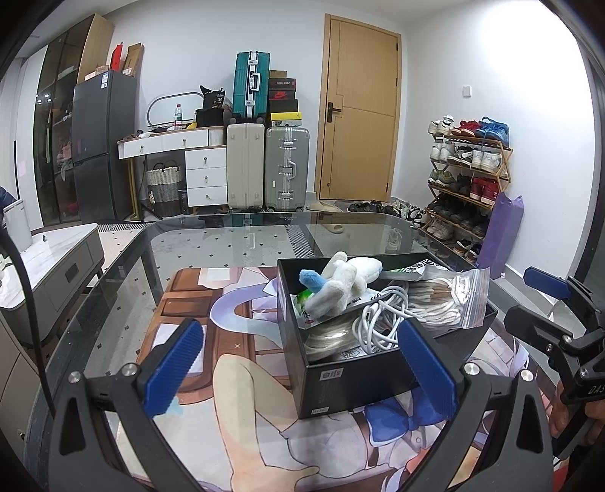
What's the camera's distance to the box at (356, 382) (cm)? It's 12.7 cm away.
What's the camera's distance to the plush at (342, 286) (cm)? It's 14.6 cm away.
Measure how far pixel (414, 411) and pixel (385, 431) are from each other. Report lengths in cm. approx 3.3 cm
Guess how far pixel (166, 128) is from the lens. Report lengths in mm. Approximately 1487 mm.
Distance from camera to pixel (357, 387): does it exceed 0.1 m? Yes.
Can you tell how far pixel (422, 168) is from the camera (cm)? Roughly 197.9 cm from the viewpoint.
